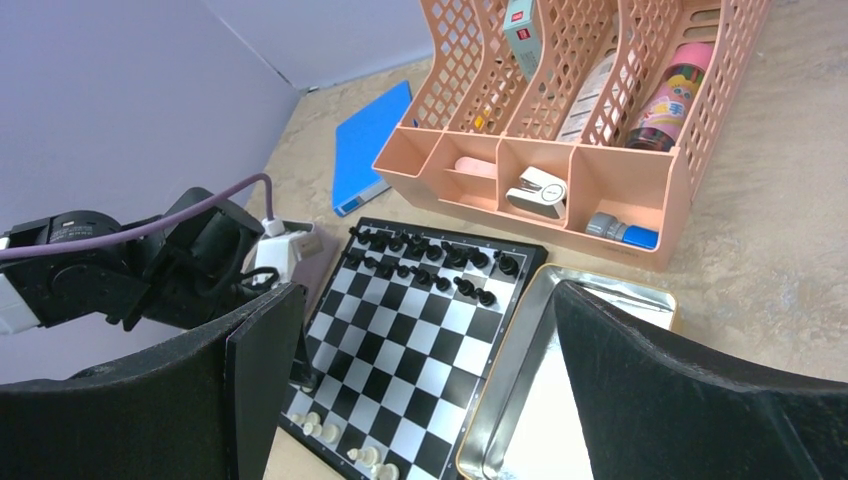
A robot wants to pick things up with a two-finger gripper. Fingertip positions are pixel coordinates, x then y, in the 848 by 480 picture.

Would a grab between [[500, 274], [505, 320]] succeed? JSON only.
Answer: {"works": false, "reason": "slips"}

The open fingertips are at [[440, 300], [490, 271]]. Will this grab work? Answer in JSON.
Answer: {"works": true}

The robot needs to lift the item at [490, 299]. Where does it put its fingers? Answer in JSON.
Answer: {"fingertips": [[452, 289], [491, 282]]}

